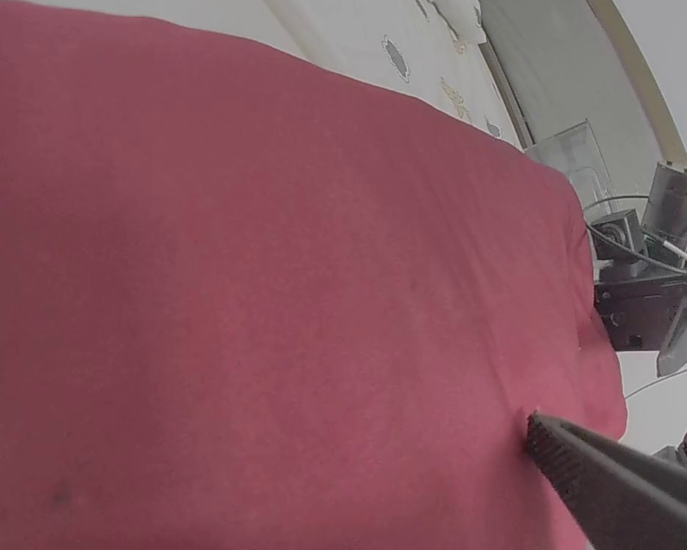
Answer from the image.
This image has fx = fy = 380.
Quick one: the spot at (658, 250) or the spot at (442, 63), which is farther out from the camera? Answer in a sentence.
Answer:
The spot at (442, 63), it's more distant.
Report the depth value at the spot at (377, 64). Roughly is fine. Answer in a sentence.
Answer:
It's 27 centimeters away.
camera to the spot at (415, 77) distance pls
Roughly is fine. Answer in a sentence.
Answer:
I'd say 33 centimeters.
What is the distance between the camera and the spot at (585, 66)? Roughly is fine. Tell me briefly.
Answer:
Somewhere near 81 centimeters.
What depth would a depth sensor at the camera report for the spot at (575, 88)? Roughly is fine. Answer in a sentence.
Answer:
The camera is 84 centimeters from the spot at (575, 88).
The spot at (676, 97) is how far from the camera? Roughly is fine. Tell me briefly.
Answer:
79 centimeters or so.
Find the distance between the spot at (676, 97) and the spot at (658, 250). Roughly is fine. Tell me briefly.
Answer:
Straight line: 101 centimeters.
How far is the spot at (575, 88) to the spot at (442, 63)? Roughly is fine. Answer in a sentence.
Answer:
They're about 65 centimeters apart.
